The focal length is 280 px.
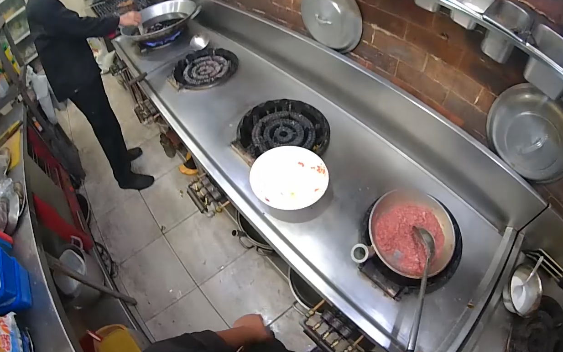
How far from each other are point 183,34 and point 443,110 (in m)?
1.483

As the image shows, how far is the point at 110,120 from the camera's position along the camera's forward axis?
1.464 metres

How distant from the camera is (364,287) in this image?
27.36 inches

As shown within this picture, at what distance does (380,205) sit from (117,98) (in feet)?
8.413

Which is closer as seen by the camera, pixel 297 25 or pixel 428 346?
pixel 428 346

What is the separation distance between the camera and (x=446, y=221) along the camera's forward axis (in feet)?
2.422

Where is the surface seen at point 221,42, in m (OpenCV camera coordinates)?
(-0.351, -0.759, 1.457)

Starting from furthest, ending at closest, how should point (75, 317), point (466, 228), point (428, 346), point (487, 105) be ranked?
point (75, 317) > point (466, 228) > point (487, 105) > point (428, 346)

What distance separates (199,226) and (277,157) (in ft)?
3.148

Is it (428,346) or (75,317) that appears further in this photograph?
(75,317)

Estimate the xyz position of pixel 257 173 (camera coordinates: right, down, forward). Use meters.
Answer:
(-0.070, -0.008, 0.832)

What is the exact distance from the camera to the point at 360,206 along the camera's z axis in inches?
33.24

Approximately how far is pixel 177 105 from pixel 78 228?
922 mm

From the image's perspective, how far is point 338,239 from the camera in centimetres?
78.8

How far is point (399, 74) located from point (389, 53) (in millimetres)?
82

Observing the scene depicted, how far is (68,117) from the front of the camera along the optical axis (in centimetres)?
216.1

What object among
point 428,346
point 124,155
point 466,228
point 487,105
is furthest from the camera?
point 124,155

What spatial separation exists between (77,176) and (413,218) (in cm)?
222.4

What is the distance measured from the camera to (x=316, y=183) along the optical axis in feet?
2.730

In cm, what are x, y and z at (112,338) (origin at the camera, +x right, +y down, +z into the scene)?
(-74.4, 73.7, 92.1)

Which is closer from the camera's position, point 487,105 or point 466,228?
point 487,105

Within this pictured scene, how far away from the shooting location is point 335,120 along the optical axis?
104.2 centimetres

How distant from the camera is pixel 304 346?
4.077ft
